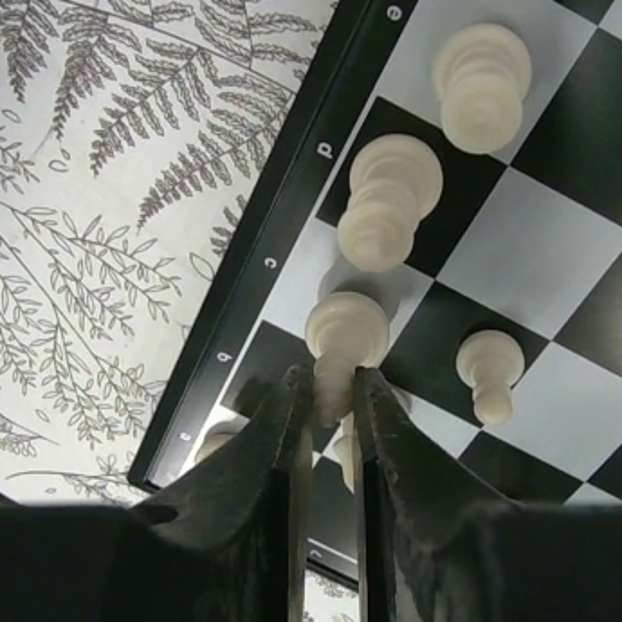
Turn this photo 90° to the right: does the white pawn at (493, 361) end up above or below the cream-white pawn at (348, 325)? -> below
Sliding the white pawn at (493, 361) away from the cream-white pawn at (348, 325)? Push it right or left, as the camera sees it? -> right
